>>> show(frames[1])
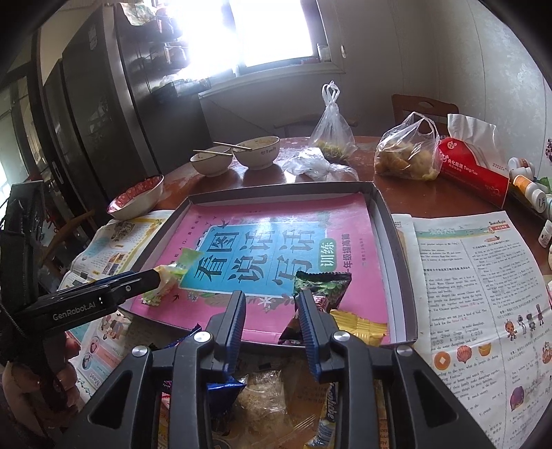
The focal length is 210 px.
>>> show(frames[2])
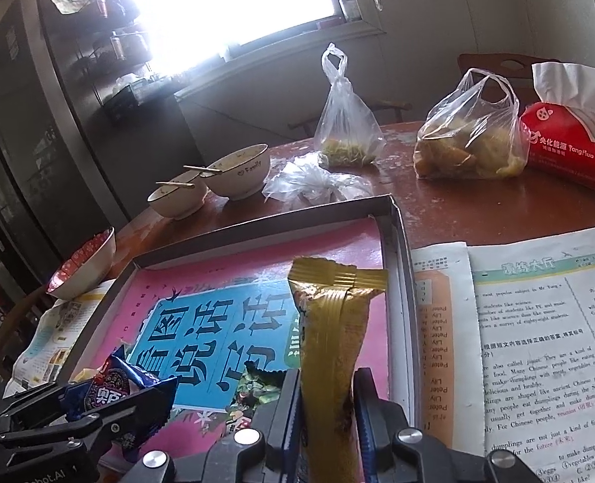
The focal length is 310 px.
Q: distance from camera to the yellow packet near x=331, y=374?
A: approx. 9cm
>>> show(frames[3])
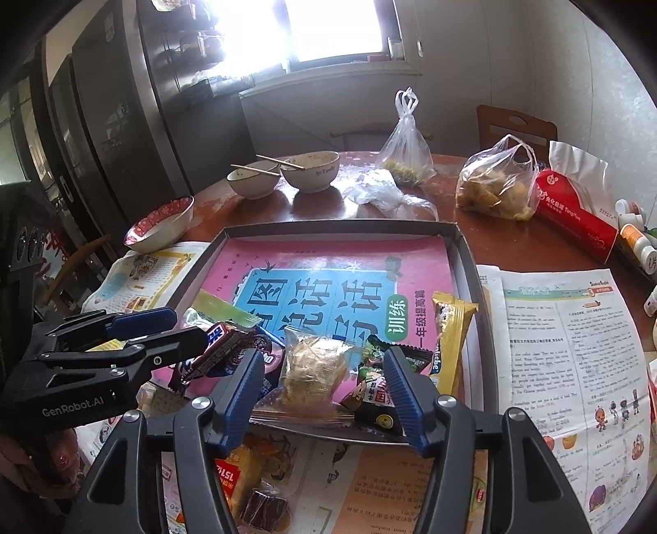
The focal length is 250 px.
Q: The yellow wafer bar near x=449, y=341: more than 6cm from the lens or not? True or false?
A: true
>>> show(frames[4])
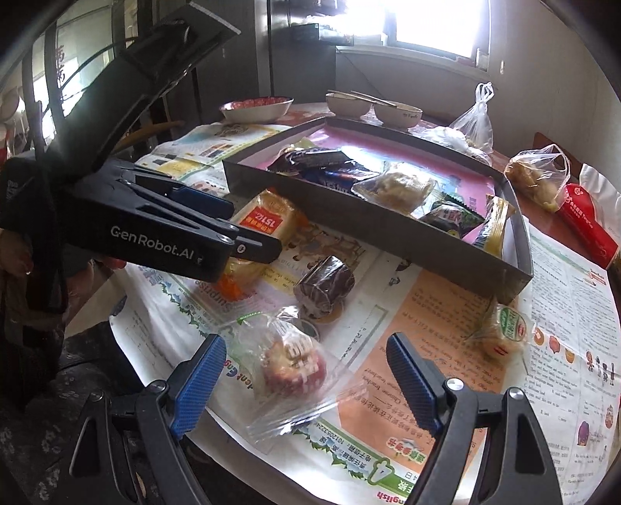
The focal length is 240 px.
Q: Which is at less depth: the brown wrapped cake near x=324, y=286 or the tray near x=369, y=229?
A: the brown wrapped cake
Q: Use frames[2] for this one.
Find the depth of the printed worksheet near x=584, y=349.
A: approx. 11cm
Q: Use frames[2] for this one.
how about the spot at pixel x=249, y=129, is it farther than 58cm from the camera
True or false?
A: true
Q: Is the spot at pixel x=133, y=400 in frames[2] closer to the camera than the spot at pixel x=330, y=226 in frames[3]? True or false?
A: true
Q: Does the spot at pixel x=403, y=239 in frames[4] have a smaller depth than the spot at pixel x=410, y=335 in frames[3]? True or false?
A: true
